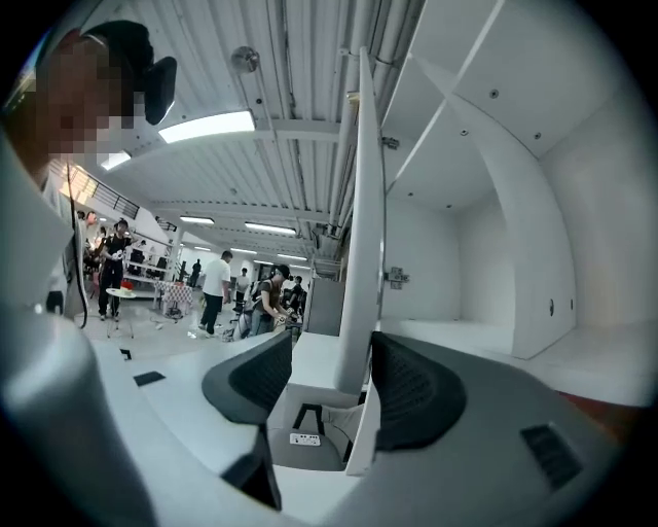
Measure pixel <466, 232> to pixel <207, 175>, straight line.
[A] 11.2 ft [B] 3.2 ft [C] 6.0 ft [D] 20.8 ft
A
closer one? pixel <466, 232> / pixel <298, 344>
[A] pixel <466, 232> [B] pixel <298, 344>
A
Find the depth of pixel <286, 221>.
[A] 2.9 ft [B] 4.6 ft [C] 7.3 ft [D] 11.5 ft
D
Depth estimate for pixel <213, 186>, please.
[A] 8.1 ft [B] 12.7 ft [C] 3.3 ft [D] 5.1 ft
A
Is pixel <207, 175> more than 3 ft from where the picture was taken?
[A] Yes [B] No
A
Estimate depth: pixel <436, 316>.
[A] 2.3 ft [B] 1.1 ft
B
Tell me how far into the scene pixel <189, 230> sits, measured from the camera.
[A] 11.9 ft [B] 6.0 ft
A
